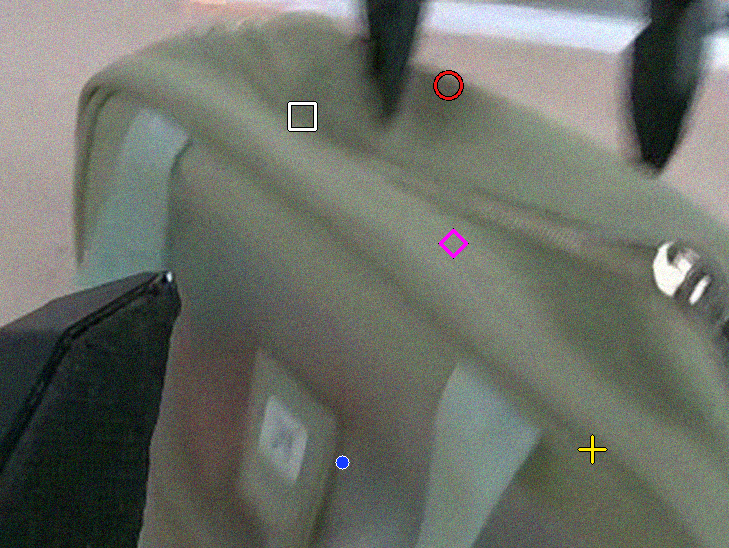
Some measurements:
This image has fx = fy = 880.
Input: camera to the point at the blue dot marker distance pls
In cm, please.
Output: 21.2 cm
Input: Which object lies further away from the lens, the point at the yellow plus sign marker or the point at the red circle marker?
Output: the point at the red circle marker
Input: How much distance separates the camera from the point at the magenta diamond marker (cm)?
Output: 19.3 cm
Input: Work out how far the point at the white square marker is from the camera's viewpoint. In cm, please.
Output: 24.4 cm
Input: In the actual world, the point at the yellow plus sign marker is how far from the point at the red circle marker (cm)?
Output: 12.3 cm
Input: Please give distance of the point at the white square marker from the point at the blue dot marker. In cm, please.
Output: 9.6 cm
